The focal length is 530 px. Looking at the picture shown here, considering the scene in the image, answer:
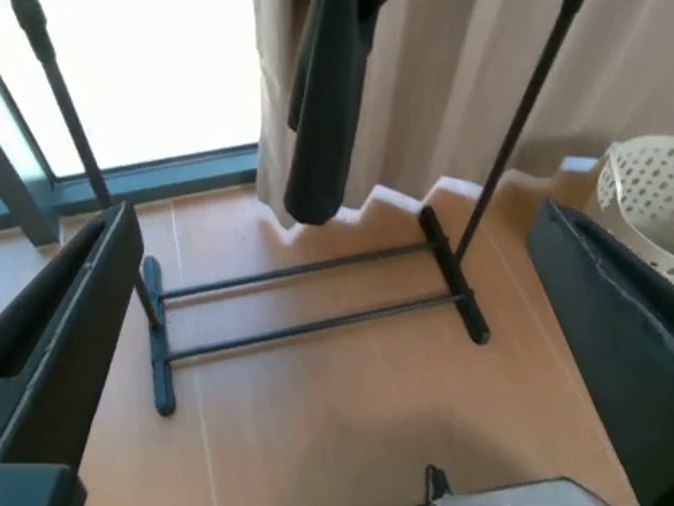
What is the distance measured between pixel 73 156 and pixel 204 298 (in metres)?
0.53

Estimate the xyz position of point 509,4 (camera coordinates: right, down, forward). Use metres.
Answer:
(0.358, -0.519, 1.112)

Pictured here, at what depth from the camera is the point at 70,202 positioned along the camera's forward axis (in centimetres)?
138.0

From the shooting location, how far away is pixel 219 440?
1.13 metres

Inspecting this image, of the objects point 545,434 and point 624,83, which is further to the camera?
point 624,83

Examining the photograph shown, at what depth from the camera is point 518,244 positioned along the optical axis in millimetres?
1476

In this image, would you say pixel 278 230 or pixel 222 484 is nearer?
pixel 222 484

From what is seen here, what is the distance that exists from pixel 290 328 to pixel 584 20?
0.96 meters

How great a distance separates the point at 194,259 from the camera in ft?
4.52

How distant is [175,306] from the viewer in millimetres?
1300

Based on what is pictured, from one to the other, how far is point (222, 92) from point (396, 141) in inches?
18.55

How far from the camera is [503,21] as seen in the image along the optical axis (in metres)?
1.15

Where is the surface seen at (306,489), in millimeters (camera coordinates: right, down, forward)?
(-65, 482, 1089)

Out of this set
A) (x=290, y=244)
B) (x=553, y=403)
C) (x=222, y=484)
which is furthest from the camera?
(x=290, y=244)

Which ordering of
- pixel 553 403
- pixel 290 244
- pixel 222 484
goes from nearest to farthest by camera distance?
pixel 222 484, pixel 553 403, pixel 290 244

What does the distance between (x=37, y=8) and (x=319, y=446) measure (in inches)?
37.21

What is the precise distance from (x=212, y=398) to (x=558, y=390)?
789 mm

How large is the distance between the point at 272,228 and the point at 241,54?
0.46m

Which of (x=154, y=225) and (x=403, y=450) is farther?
(x=154, y=225)

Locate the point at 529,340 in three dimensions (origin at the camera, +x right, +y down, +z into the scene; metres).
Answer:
(0.462, 0.211, 1.323)

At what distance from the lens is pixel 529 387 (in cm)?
125.6

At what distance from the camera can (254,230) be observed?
144.3 cm

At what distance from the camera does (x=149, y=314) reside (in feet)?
3.81
